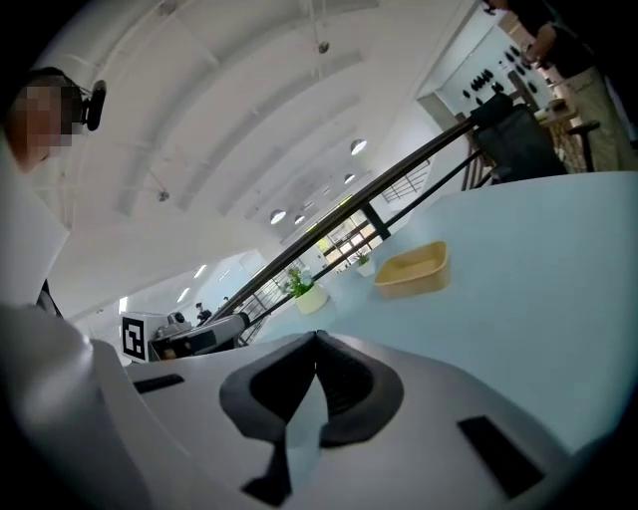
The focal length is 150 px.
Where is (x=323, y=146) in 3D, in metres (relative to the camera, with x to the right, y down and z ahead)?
(0.194, -3.784, 4.450)

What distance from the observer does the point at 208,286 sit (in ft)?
16.80

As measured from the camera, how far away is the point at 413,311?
0.775 feet

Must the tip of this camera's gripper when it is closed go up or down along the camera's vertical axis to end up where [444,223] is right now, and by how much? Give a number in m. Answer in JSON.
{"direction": "up", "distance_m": 0.164}

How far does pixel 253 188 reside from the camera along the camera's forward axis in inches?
167.14

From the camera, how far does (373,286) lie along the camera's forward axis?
41.2 cm

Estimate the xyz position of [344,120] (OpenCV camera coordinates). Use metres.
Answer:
(0.828, -4.286, 3.670)

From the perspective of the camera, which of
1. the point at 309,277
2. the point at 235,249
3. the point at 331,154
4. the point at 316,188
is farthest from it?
the point at 316,188

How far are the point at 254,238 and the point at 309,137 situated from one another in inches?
150.45

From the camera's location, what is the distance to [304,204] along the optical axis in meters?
6.44

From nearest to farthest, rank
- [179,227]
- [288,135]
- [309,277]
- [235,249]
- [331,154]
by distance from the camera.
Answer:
[309,277]
[179,227]
[288,135]
[235,249]
[331,154]

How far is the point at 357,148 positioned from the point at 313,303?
4.48 m

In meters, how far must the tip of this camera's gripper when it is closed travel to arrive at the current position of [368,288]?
0.35

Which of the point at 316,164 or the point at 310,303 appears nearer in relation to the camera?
the point at 310,303

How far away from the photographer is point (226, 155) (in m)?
2.60

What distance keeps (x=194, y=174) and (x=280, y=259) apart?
338.3 cm

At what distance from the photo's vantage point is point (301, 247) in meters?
0.83

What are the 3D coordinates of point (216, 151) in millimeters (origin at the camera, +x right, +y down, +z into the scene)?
(-2114, -2217, 2408)

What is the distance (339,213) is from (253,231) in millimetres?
5280

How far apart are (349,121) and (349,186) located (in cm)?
280.0

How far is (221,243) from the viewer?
12.169ft

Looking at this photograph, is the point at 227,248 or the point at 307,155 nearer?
the point at 227,248

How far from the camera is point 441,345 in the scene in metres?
0.15

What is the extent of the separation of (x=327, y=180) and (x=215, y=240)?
15.771 feet

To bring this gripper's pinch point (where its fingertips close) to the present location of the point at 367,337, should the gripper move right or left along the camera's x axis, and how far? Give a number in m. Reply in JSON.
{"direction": "right", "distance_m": 0.103}

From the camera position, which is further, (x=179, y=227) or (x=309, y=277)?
(x=179, y=227)

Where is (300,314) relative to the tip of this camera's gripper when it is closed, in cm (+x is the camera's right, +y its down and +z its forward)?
(-6.6, 18.7, 50.3)
